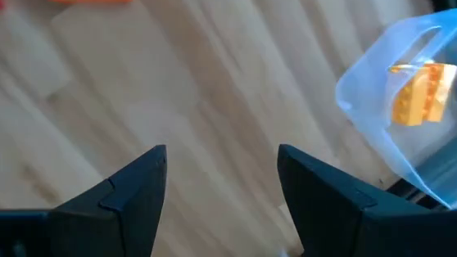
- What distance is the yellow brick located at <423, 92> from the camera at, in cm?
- I'd say 28.6 cm.
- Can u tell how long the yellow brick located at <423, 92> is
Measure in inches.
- I'd guess 2.2 in.
